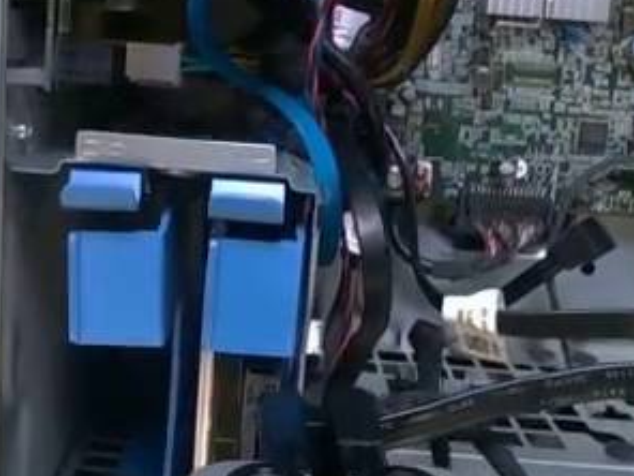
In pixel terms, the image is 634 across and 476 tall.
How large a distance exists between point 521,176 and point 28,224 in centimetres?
19.3

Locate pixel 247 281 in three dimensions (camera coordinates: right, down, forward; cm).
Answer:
(-1.6, 1.0, 18.8)

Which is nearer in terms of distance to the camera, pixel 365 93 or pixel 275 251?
pixel 275 251

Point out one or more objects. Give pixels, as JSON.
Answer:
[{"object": "flat black disk wire", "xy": [590, 397]}, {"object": "blue cable", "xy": [322, 157]}]

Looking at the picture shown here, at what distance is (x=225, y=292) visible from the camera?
0.619 feet

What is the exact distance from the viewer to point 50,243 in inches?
8.45

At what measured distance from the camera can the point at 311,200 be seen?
7.42 inches

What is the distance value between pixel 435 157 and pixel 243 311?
15.2 cm

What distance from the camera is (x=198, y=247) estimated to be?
7.85 inches

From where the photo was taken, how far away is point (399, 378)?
0.32m

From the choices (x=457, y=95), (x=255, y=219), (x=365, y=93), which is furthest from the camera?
(x=457, y=95)

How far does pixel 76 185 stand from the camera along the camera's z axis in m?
0.18

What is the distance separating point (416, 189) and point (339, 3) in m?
0.08

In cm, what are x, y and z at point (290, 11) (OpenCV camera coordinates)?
(-0.8, -6.6, 24.2)

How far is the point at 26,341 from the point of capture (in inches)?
8.42

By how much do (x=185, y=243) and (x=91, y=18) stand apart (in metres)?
0.06

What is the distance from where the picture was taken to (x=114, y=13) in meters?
0.21
